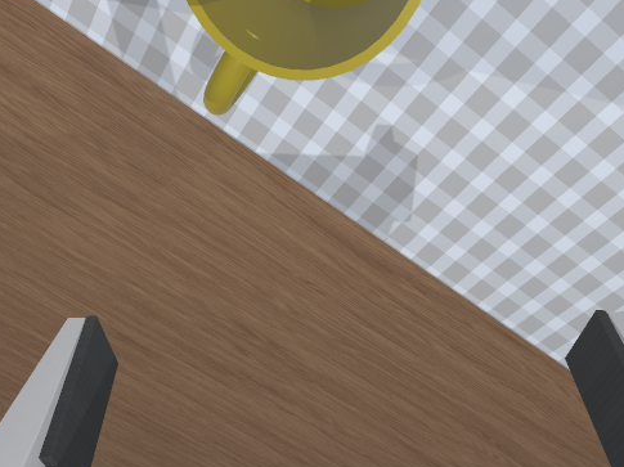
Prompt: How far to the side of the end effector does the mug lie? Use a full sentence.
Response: The TCP must translate sideways to align with the mug, by 0.8 cm to the left.

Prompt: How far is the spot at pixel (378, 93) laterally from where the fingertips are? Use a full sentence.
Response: Centering the tool tip on the spot at pixel (378, 93) calls for a sideways translation of 3.1 cm to the right.

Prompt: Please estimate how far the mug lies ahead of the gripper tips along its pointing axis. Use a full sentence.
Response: In the gripper's forward direction, the gap from the tips to the mug measures 15.8 cm.

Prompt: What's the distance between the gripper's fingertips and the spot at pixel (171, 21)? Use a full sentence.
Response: From the fingertips, the distance to the spot at pixel (171, 21) comes to 20.3 cm.

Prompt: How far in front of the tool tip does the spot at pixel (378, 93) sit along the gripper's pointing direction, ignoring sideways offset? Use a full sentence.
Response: Measured along the approach axis, the fingertips are short of the spot at pixel (378, 93) by 16.9 cm.

